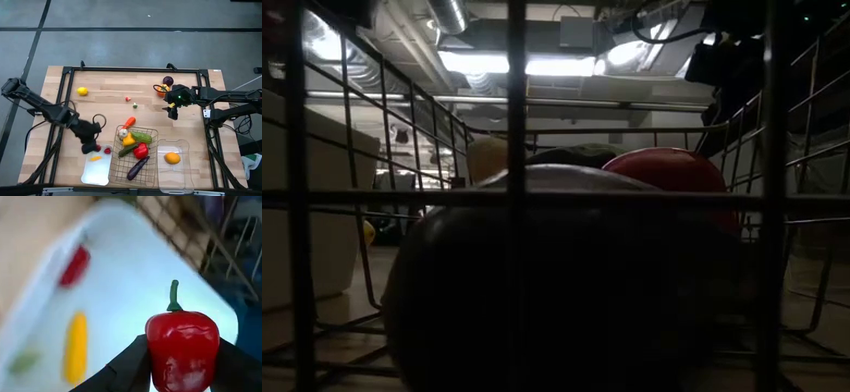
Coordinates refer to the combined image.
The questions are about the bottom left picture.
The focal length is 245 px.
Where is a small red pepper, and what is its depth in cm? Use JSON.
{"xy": [183, 353], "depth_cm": 8.4}
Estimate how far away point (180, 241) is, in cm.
29.0
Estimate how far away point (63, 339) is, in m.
0.213
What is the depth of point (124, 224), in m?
0.179
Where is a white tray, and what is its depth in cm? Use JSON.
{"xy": [131, 264], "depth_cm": 24.8}
